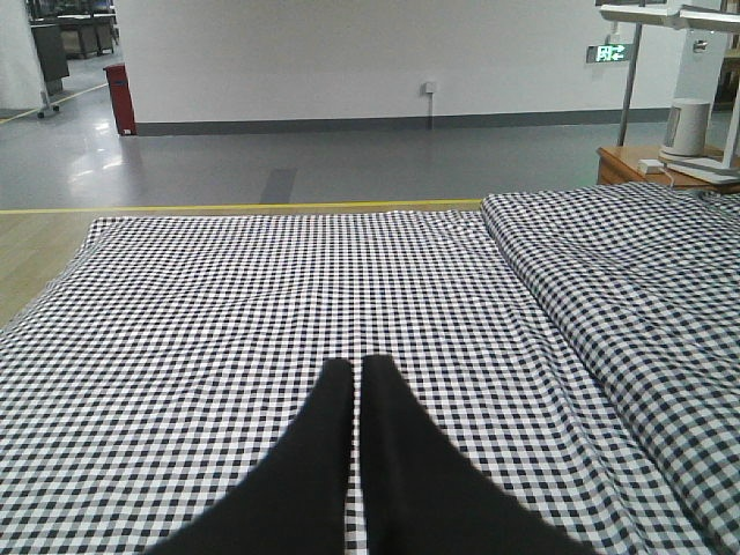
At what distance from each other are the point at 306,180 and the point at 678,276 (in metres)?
2.545

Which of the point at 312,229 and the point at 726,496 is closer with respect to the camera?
the point at 726,496

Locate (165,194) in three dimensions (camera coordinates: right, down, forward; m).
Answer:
(-1.057, -0.338, 3.215)

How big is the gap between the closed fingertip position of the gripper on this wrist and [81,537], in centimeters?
63.6

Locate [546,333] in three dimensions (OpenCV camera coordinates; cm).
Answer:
(31.5, 12.9, 95.1)

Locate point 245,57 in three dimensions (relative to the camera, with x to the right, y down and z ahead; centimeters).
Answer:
(-80.1, -145.0, 421.3)

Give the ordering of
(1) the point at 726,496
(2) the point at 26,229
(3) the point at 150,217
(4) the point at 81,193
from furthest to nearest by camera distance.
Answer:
(4) the point at 81,193, (2) the point at 26,229, (3) the point at 150,217, (1) the point at 726,496

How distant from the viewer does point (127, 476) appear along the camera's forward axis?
690mm

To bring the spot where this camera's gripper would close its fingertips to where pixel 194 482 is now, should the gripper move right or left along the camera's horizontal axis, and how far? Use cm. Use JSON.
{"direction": "left", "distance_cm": 18.8}

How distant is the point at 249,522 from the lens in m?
0.064

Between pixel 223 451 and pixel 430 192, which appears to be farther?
pixel 430 192

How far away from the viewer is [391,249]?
127.9 centimetres

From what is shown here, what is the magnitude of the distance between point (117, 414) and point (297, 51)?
12.494 feet

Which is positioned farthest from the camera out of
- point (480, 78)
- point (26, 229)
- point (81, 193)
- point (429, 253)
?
point (480, 78)

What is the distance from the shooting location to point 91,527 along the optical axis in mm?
627

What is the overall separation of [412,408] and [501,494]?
2.4cm

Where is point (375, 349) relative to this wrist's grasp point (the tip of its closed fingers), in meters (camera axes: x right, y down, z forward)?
(0.032, 0.122, 0.804)

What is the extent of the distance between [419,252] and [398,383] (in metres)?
1.160

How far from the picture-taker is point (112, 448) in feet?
2.413

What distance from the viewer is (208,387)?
0.841 meters

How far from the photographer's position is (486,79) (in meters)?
4.292

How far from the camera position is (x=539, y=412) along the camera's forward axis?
0.774 meters

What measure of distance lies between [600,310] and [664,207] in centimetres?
47.4

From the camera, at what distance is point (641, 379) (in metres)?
0.734

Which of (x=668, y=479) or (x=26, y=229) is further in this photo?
(x=26, y=229)

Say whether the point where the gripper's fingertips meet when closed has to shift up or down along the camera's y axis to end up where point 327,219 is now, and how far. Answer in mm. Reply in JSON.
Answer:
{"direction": "up", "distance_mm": 123}

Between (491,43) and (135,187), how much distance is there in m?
2.672
